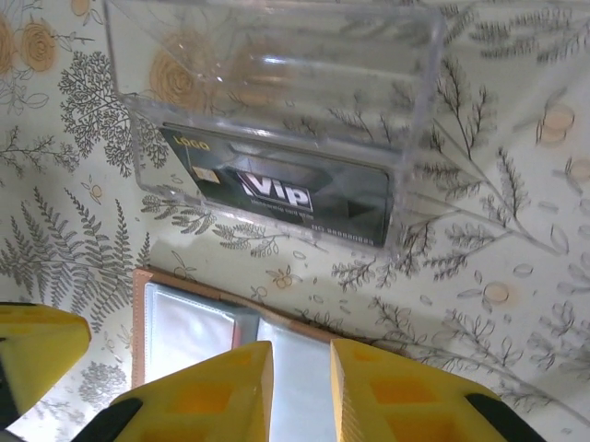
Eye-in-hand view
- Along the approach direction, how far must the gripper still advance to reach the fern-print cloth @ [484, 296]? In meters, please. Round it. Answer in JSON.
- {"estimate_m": 0.05}
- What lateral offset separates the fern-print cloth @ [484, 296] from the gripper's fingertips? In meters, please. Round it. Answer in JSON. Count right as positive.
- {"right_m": 0.08}
